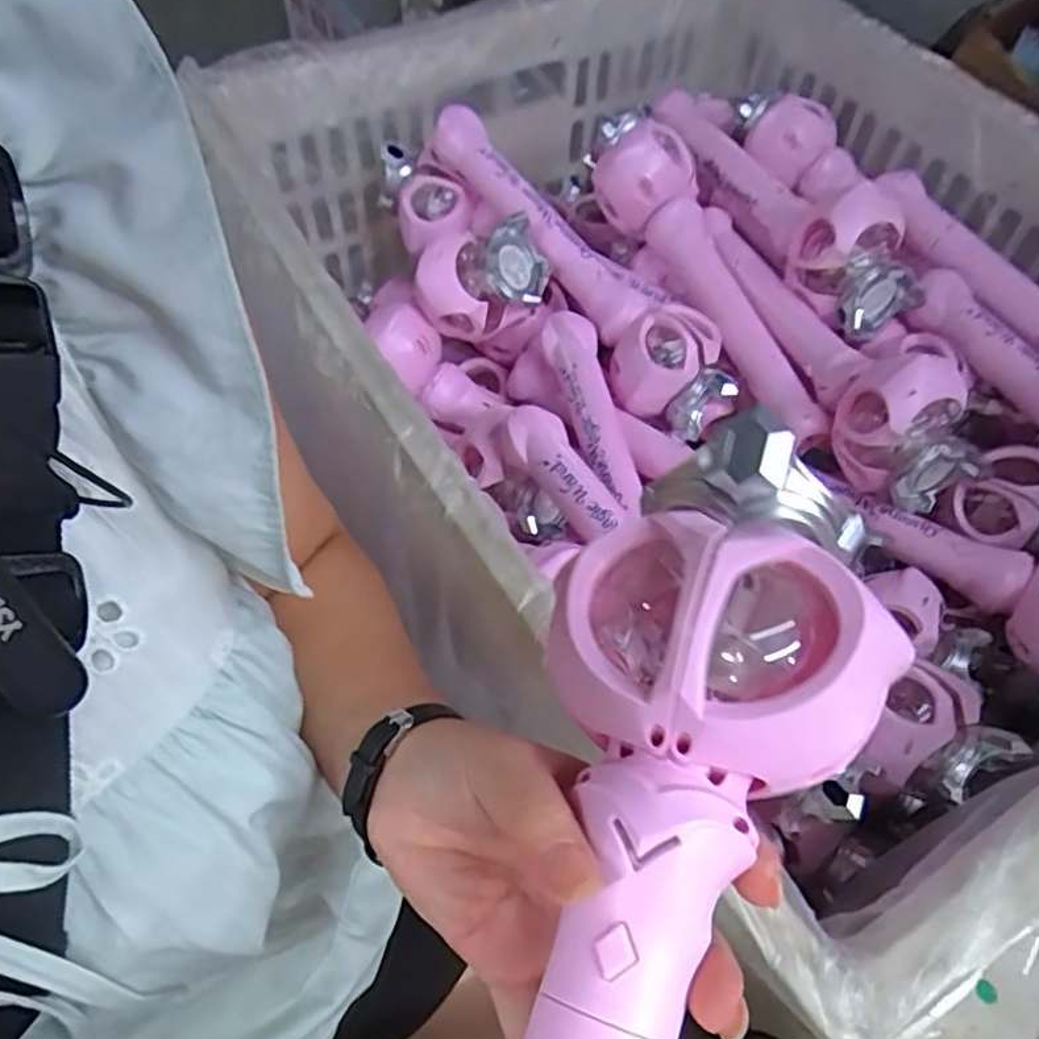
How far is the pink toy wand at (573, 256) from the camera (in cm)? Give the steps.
Edges: (433, 131), (687, 385)
Real size ≈ 31.6 cm
Size in pixels = sqrt((687 - 433)^2 + (385 - 131)^2) = 359 px
Focal length ≈ 750 px
Distance from the camera = focal length * real size / size in pixels = 750 * 31.6 / 359 = 66.0 cm
